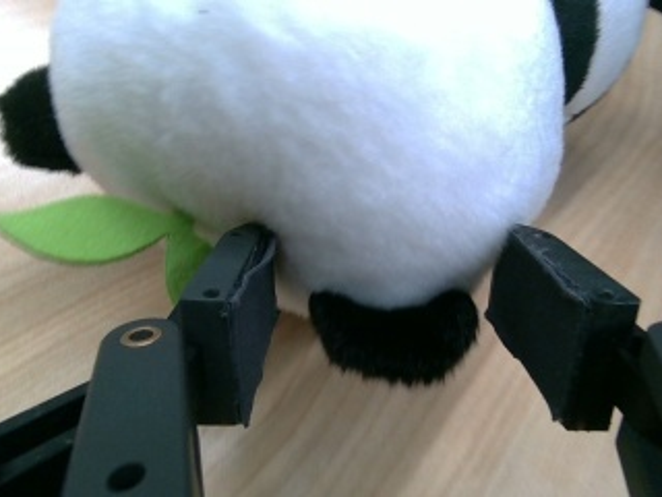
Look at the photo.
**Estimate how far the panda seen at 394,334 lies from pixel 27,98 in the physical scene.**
Looks like 10.5 centimetres.

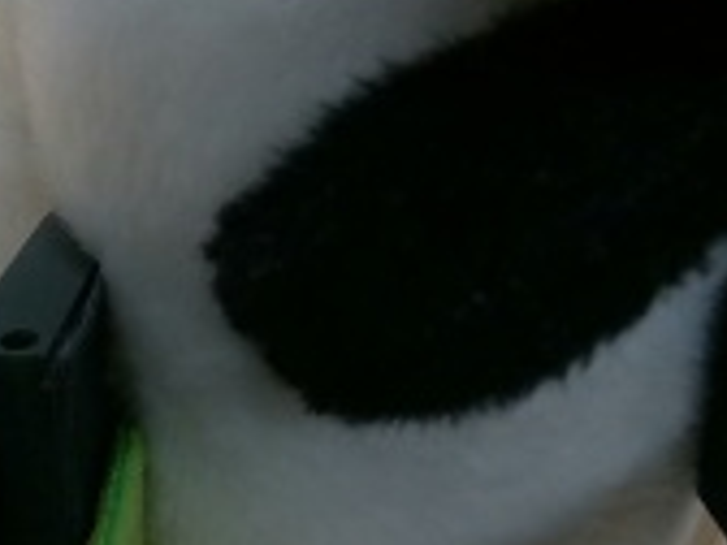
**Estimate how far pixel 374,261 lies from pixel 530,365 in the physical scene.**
Looks like 1.6 centimetres.

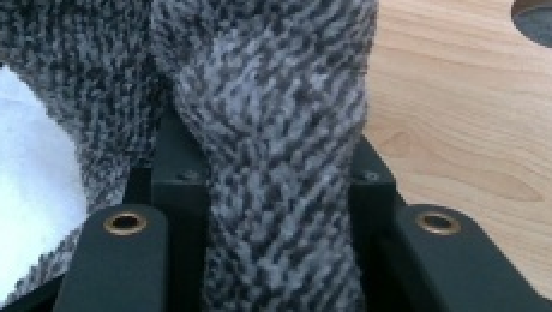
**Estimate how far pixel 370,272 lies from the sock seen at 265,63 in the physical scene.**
Looks like 3.5 centimetres.

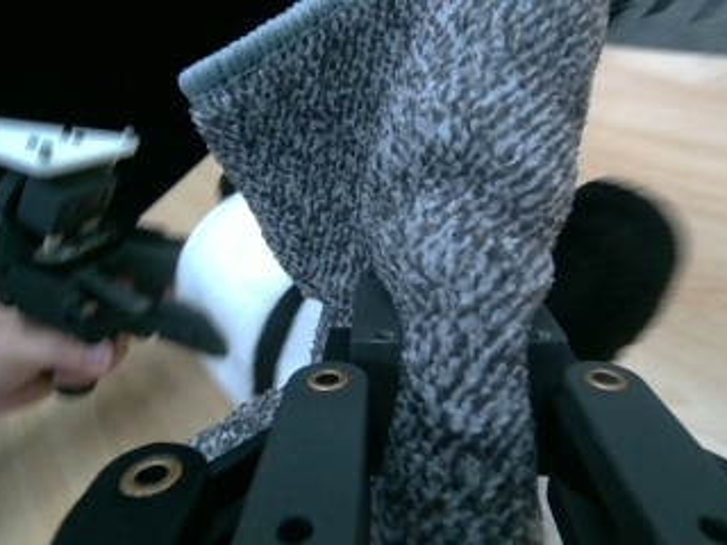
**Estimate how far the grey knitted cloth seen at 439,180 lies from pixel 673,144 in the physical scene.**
Looks like 30.8 centimetres.

